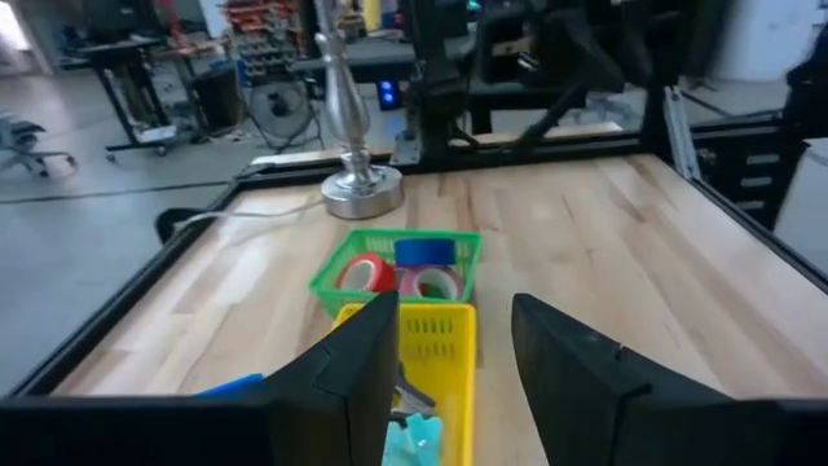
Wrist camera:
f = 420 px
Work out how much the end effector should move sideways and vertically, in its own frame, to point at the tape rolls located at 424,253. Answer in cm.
left 0.4 cm, down 9.5 cm
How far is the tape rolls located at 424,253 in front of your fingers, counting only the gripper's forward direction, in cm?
27.2 cm
